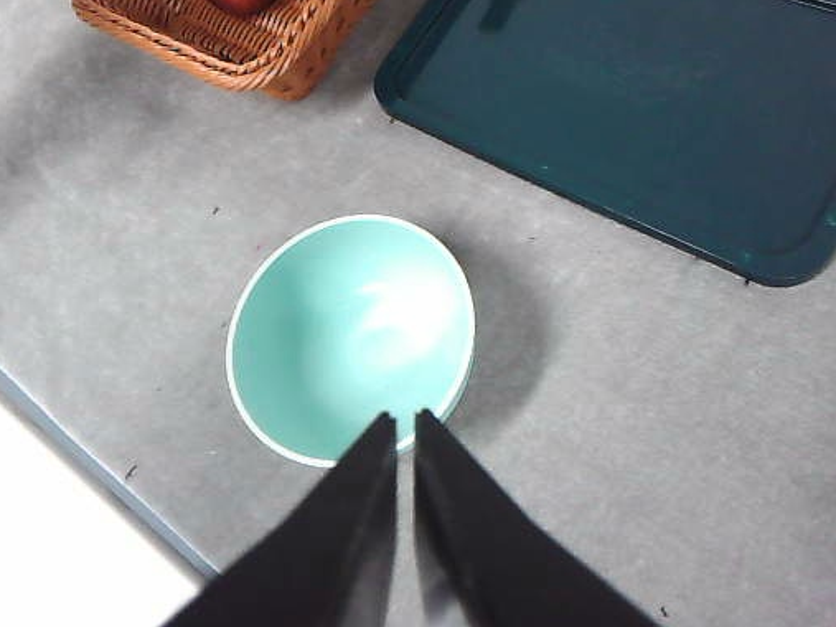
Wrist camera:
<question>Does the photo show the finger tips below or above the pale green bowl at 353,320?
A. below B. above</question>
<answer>A</answer>
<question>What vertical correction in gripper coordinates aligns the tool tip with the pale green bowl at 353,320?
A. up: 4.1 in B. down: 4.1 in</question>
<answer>B</answer>
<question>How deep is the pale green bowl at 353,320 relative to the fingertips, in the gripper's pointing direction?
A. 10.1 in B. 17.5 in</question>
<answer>A</answer>
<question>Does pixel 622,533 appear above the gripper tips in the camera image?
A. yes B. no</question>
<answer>B</answer>
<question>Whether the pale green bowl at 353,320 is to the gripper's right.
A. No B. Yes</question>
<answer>A</answer>
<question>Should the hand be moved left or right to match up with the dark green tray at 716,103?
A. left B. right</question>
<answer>B</answer>
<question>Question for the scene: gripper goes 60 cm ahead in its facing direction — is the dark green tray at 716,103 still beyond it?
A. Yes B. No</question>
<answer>B</answer>
